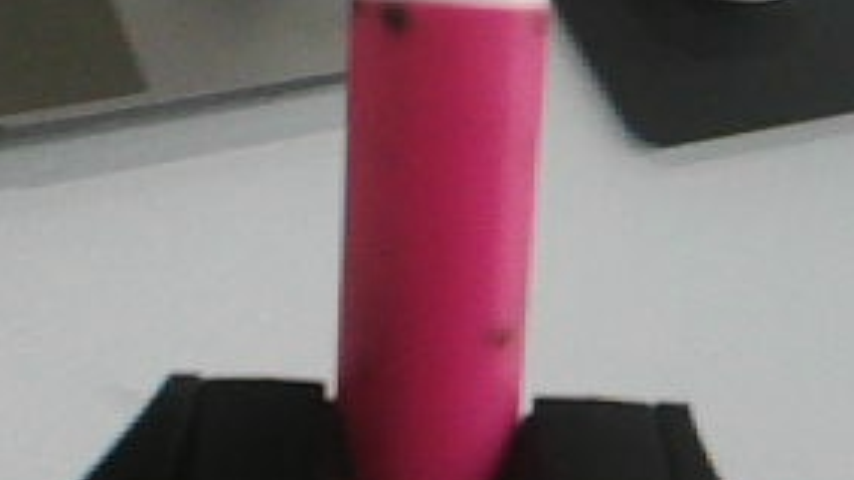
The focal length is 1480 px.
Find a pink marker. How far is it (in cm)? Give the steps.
Pixel: (451, 10)
Edge pixels: (348, 437), (505, 447)
Apparent size = sqrt((505 - 348)^2 + (447 - 437)^2) = 157 px
Physical size: about 1.1 cm
Distance from the camera = focal length * physical size / apparent size = 1480 * 1.1 / 157 = 10.4 cm
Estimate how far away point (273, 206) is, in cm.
41.3
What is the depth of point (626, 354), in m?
0.407
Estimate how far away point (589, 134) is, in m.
0.460
